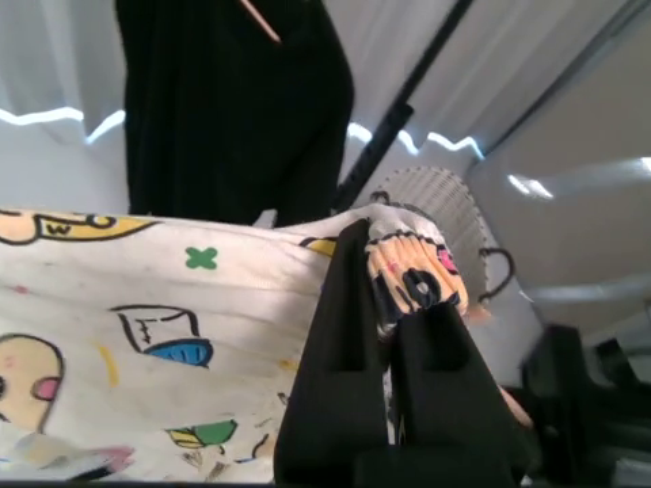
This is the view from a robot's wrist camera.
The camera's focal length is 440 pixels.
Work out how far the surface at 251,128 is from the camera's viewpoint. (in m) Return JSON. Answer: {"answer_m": 0.523}
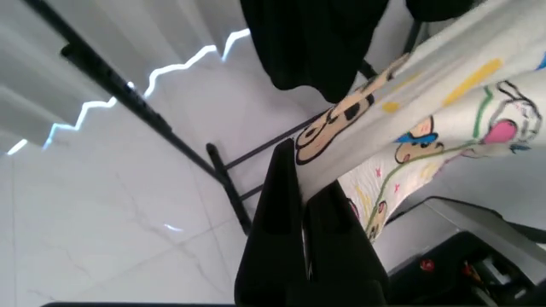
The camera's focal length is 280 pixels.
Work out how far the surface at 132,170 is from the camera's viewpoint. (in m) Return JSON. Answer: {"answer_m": 1.162}
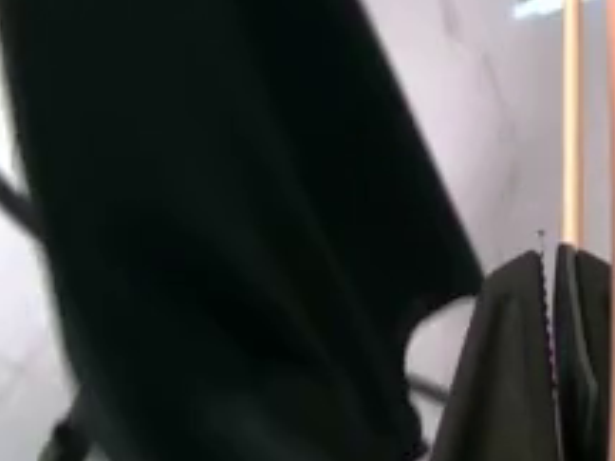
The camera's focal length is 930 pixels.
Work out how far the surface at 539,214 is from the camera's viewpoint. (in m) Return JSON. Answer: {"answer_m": 1.197}
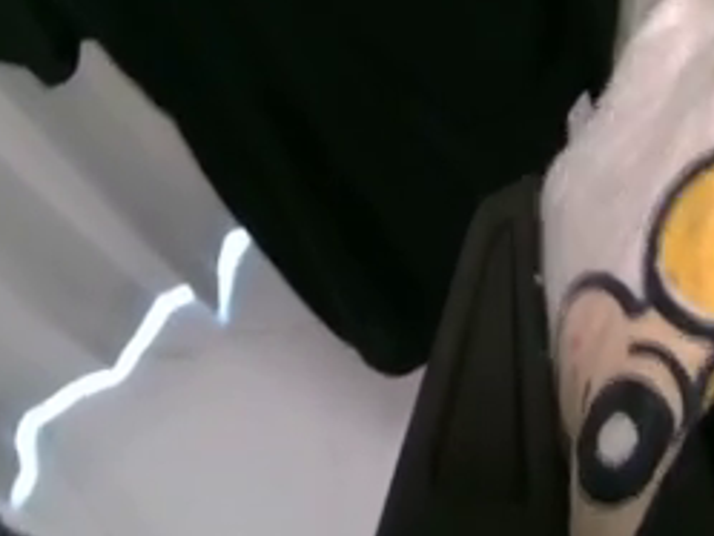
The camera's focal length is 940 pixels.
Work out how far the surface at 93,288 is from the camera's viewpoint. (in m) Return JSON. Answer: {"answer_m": 1.456}
